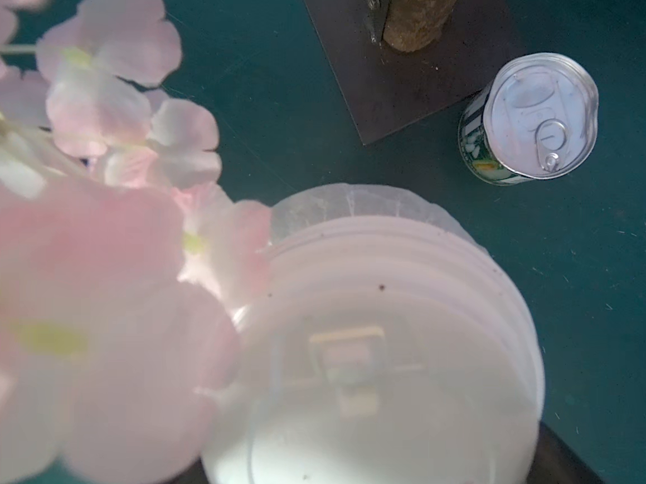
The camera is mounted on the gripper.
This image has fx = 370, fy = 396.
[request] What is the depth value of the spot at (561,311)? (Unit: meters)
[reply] 0.291 m.
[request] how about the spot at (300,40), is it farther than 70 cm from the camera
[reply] No.
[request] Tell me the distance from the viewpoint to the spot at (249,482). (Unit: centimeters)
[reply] 8.7 cm.
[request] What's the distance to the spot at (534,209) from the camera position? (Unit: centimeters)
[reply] 29.0 cm.
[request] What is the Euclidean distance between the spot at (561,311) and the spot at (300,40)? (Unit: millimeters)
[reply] 294 mm.
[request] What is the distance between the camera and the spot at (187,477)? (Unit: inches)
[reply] 3.5 in.
